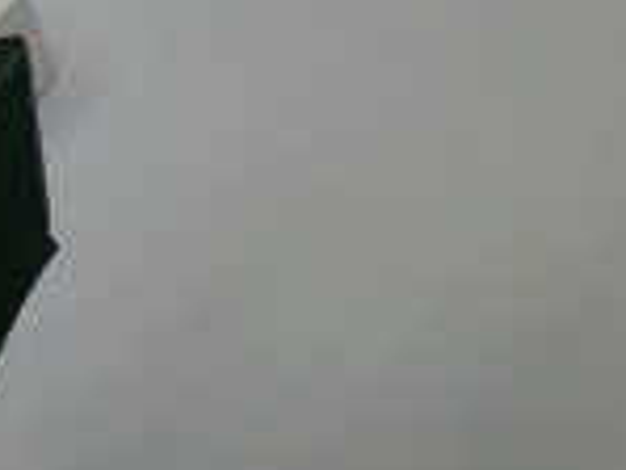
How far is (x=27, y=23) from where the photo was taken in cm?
24.1

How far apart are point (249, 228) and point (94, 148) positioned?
5.2 cm

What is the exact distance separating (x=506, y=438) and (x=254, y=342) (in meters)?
0.06

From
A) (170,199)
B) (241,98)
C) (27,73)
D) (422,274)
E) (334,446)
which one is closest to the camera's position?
(27,73)

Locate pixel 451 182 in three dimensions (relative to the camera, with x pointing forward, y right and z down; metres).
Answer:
(0.223, 0.034, -0.013)

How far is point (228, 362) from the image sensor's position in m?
0.19

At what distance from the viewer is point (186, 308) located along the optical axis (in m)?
0.20

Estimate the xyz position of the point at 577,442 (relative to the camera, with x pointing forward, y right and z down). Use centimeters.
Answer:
(17.7, 5.0, 3.9)

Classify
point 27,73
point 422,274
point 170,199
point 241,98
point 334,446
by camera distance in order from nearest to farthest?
point 27,73 → point 334,446 → point 422,274 → point 170,199 → point 241,98

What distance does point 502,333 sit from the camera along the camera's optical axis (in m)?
0.19

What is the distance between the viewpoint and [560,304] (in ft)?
0.65

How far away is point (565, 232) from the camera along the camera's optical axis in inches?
8.28

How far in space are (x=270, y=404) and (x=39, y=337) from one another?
2.13 inches

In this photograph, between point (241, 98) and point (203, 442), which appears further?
point (241, 98)

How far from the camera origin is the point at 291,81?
0.828 feet

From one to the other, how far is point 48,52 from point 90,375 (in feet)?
0.35

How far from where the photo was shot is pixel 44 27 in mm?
277

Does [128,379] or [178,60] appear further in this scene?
[178,60]

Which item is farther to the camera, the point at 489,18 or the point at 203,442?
the point at 489,18

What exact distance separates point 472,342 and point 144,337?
0.07m

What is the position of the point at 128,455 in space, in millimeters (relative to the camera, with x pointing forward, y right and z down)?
(182, -36, 42)

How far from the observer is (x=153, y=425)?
186mm

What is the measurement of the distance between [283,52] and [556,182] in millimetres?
89
